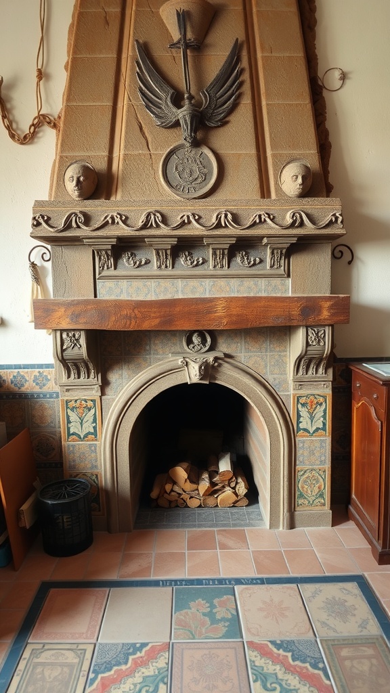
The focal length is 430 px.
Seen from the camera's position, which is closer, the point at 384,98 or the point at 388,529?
the point at 388,529

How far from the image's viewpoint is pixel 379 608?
80.7 inches

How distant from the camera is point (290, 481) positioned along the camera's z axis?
2.66 meters

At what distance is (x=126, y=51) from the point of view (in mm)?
2545

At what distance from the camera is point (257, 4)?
2.58 meters

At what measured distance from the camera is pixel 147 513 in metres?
2.92

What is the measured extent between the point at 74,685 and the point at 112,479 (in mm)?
1098

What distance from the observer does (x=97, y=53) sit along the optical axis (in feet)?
8.28

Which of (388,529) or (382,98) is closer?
(388,529)

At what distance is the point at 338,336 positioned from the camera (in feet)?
9.37

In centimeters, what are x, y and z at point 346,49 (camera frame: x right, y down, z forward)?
(98, -192, 274)

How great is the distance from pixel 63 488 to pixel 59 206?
1659 millimetres

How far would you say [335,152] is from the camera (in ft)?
9.09

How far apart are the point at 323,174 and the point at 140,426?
6.93 ft

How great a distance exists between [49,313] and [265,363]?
1296 mm

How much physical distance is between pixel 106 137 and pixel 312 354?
175 centimetres

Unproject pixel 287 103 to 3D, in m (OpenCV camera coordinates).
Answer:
(0.55, -1.43, 2.52)

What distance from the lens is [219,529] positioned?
2.72 metres

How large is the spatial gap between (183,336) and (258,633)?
5.10 ft

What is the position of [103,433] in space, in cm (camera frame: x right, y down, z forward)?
(-57, 54, 264)
